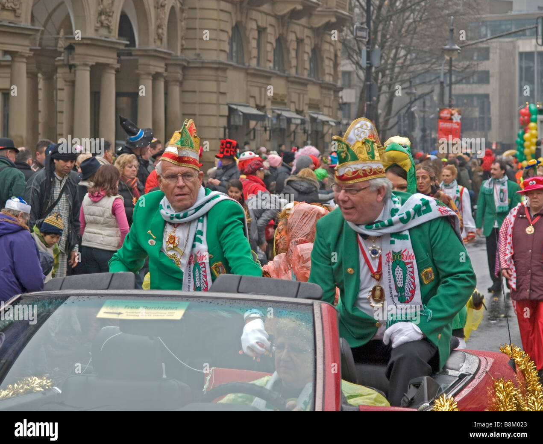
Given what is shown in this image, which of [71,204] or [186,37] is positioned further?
[186,37]

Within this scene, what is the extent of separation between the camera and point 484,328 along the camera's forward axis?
36.5 feet

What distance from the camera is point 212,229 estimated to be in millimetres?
4996

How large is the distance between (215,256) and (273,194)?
34.1ft

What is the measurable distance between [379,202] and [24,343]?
2028mm

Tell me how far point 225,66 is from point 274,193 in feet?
61.2

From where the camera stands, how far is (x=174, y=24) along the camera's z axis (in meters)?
32.2

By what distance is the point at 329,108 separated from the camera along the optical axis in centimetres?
4928

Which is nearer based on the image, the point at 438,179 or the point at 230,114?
the point at 438,179

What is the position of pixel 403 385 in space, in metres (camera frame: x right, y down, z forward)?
(0.63, 0.79, 4.32)

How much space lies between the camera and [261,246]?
1144 centimetres

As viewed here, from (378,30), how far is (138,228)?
146 feet

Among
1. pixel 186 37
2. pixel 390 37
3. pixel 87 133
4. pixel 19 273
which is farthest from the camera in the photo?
pixel 390 37

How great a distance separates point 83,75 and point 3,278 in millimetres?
19315

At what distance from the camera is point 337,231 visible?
15.8 feet

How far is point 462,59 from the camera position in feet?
189

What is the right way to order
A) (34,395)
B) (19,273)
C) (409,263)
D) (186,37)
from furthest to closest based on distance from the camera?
(186,37) > (19,273) > (409,263) > (34,395)

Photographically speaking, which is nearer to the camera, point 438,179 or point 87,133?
point 438,179

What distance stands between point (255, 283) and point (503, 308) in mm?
9811

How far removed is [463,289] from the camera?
14.9ft

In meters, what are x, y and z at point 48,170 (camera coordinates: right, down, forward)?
(-2.35, -0.55, 9.51)

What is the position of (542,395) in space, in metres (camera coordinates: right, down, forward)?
(1.36, 0.87, 4.52)

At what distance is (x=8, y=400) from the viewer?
3.24 meters
